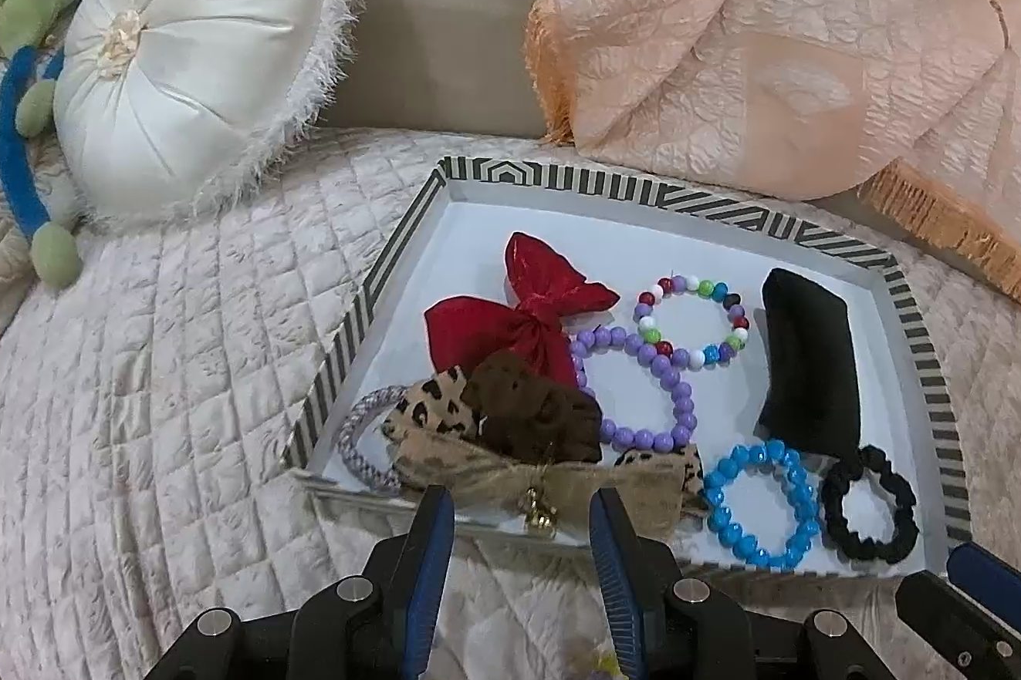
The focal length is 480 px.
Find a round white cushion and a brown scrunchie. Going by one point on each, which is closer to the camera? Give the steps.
Round white cushion: pixel (201, 47), depth ≈ 22.8 cm
Brown scrunchie: pixel (525, 402), depth ≈ 17.2 cm
Comparison: 17.2 < 22.8
Closer to the camera: brown scrunchie
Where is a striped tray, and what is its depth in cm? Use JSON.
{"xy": [632, 186], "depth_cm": 27.9}
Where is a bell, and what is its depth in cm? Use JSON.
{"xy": [538, 513], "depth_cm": 18.9}
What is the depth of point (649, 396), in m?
0.231
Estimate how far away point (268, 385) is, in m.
0.241
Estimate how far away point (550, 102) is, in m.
0.337
